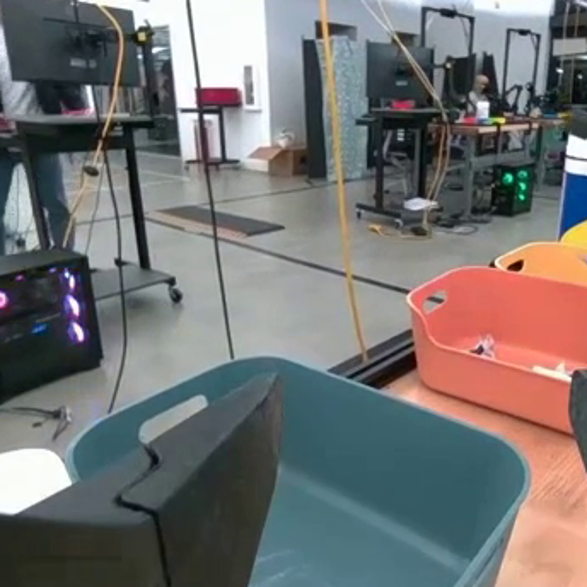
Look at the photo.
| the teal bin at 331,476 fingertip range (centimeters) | 25.6 |
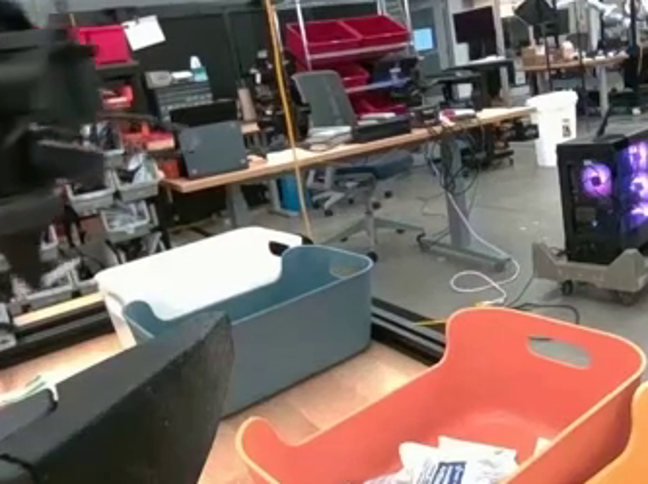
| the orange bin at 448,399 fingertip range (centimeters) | 34.5 |
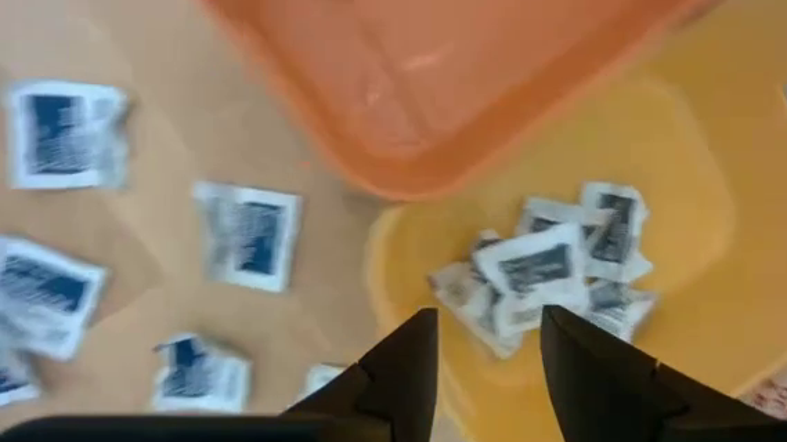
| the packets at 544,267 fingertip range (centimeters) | 11.5 |
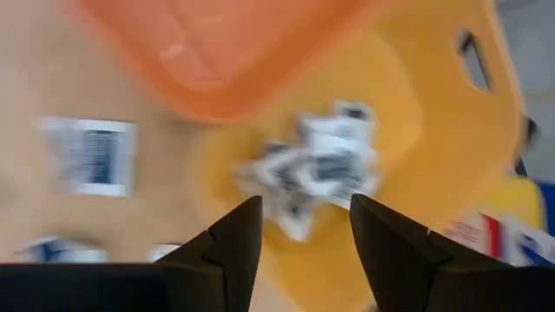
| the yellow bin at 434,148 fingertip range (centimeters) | 17.8 |
